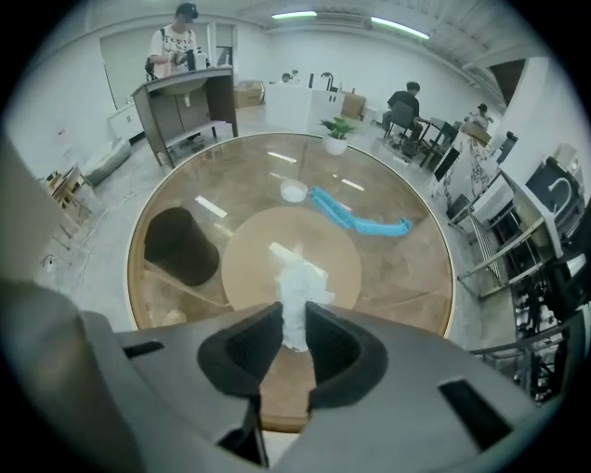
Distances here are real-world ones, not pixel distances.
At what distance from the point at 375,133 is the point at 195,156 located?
329.5cm

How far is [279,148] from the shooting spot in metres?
0.368

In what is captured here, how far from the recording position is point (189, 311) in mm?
438

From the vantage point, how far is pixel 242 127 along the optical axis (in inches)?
59.45

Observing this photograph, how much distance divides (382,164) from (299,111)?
5.512 feet

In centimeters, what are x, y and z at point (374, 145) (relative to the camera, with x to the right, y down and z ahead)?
(116.7, -133.6, 167.2)

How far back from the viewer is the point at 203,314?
445 mm

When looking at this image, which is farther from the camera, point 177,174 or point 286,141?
point 286,141

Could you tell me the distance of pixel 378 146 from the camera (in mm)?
1691

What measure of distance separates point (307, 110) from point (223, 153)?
1626 mm

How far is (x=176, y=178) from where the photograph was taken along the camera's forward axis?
0.244 m

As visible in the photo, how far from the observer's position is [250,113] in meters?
2.020

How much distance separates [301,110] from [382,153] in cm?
117.5

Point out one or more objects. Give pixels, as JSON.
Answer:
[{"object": "crumpled white tissue", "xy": [298, 287]}]

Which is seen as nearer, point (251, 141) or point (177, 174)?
point (177, 174)

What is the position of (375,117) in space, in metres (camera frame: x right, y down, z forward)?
(2.142, -3.164, 2.727)

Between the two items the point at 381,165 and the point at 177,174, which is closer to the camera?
the point at 177,174

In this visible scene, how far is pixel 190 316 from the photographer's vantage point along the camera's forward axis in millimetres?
429
